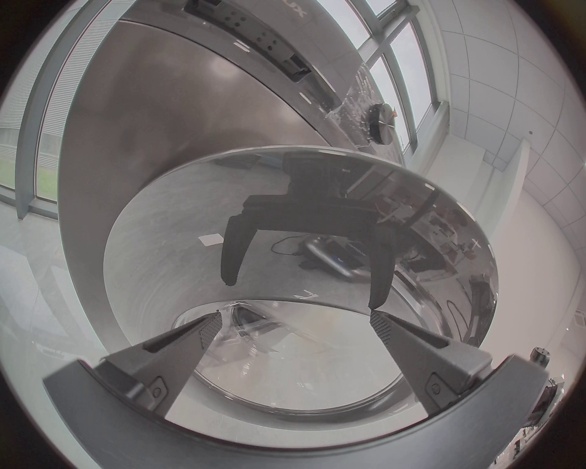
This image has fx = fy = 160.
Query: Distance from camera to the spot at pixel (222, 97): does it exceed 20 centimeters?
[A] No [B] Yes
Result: [A] No
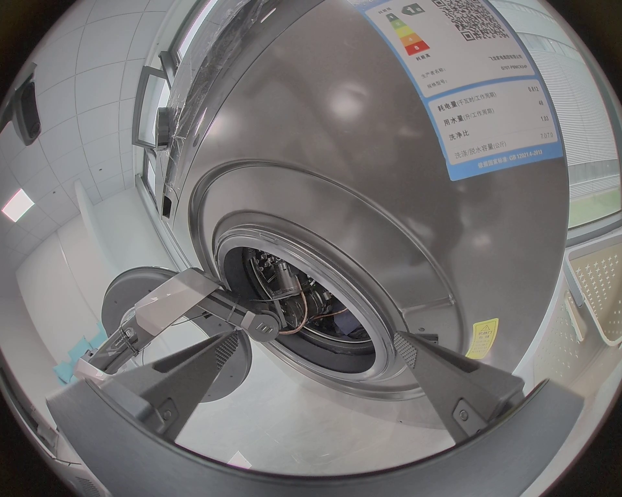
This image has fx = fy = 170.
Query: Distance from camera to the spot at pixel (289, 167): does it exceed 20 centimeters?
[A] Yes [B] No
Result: [B] No
